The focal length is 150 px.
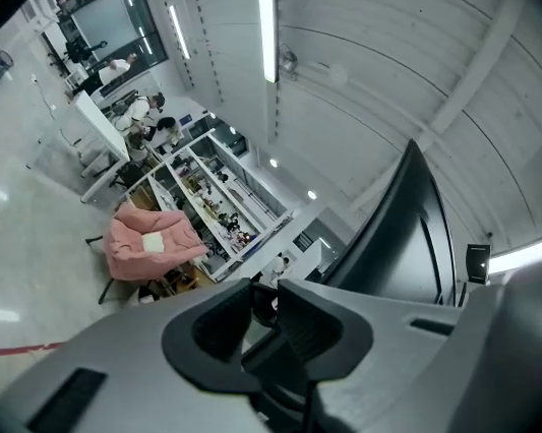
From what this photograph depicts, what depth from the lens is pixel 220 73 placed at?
238.0 centimetres

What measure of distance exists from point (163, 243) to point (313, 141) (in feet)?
7.84

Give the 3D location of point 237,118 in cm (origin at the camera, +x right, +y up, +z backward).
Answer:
(-79.7, 237.2, -323.7)

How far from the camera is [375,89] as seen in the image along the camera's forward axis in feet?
3.36

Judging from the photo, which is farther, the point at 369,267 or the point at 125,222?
the point at 125,222

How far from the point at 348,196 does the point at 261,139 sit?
6.537ft

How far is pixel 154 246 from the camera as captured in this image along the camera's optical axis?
4.028 feet

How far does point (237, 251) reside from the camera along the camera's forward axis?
1.86 m

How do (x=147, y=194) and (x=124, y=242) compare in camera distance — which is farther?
(x=147, y=194)

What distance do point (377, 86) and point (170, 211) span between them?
249.6 centimetres

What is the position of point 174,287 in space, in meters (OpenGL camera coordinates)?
(-1.093, -0.828, -1.501)

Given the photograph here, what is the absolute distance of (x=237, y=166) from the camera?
2.24 m

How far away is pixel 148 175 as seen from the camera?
2.05 metres

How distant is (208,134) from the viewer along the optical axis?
2304 mm

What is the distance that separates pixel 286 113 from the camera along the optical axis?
2.13 meters

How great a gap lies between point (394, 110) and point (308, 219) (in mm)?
1748
